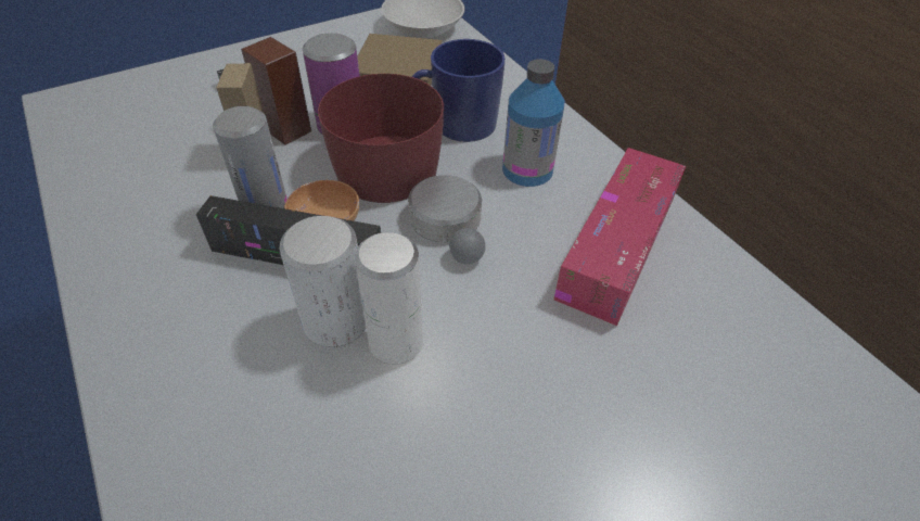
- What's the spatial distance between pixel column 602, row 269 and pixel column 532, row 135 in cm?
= 19.6
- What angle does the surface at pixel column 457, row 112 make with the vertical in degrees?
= 3
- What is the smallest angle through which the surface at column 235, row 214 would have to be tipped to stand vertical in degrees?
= 89
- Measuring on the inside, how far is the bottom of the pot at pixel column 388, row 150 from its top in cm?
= 8.9
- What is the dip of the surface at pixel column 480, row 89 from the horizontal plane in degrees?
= 88
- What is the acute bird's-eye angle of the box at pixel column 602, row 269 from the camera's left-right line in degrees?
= 62
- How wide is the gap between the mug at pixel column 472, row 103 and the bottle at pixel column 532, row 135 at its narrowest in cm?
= 4.7
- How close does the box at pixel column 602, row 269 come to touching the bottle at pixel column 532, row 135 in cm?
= 7.8
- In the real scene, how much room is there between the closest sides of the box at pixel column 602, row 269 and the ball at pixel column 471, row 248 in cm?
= 8.8
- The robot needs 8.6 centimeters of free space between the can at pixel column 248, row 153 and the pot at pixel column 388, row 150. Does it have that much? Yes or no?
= no
